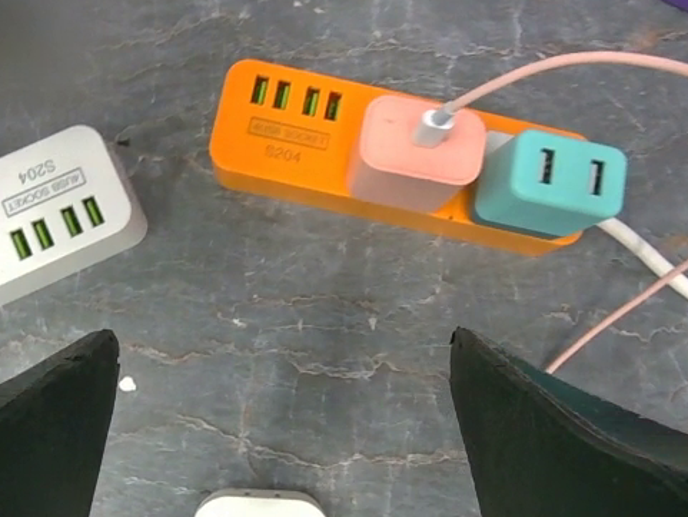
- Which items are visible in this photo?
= The photo shows an orange power strip, a white power strip, a pink charger, a teal USB adapter, cables, a partly visible white object, a purple object at the corner and two dark gripper fingers on a grey marbled surface.
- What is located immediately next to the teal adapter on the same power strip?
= The pink charger is located immediately next to the teal adapter.
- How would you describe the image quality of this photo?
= Evenly lit, but slightly soft.
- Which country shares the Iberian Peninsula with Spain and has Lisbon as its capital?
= Portugal shares the Iberian Peninsula with Spain and has Lisbon as its capital.
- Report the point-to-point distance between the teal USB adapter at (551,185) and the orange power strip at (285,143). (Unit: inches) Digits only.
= 4
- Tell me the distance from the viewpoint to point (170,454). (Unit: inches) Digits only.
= 10
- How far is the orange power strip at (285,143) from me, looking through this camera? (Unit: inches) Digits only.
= 10
